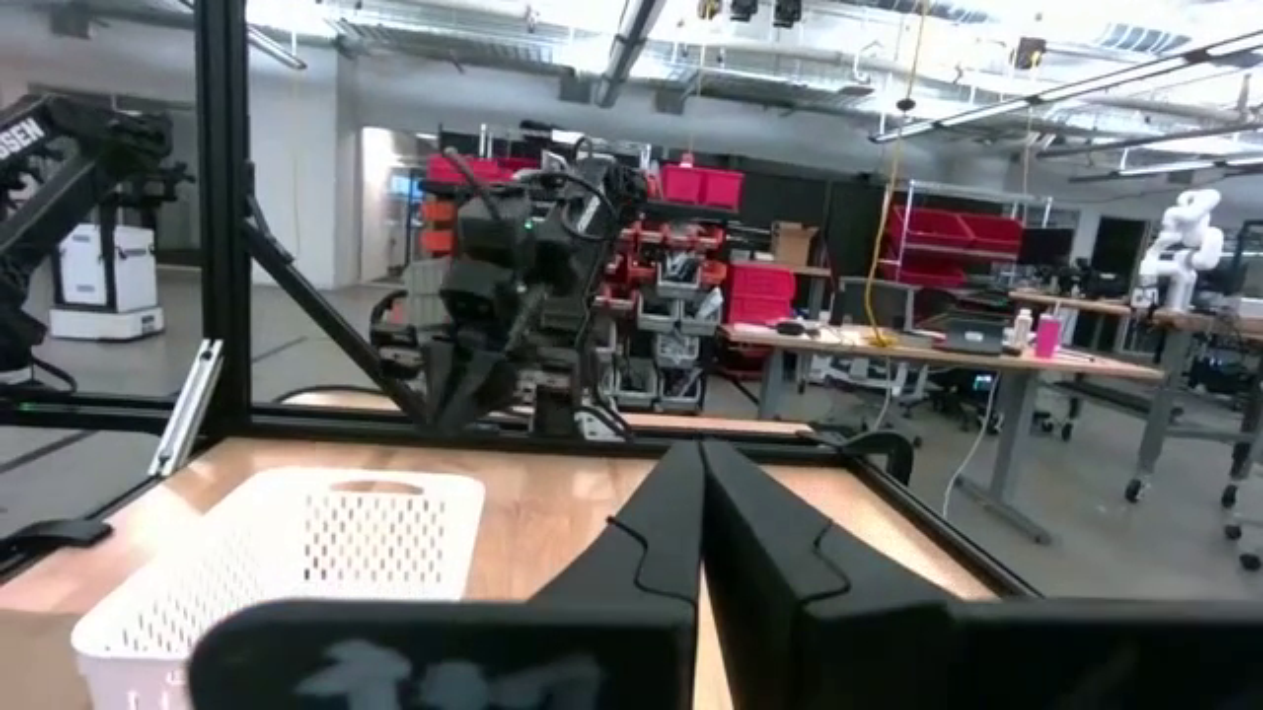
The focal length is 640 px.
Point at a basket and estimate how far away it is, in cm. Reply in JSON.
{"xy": [322, 533], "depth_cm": 42.1}
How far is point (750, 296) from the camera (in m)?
2.474
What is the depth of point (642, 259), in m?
2.279
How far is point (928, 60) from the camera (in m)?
4.423
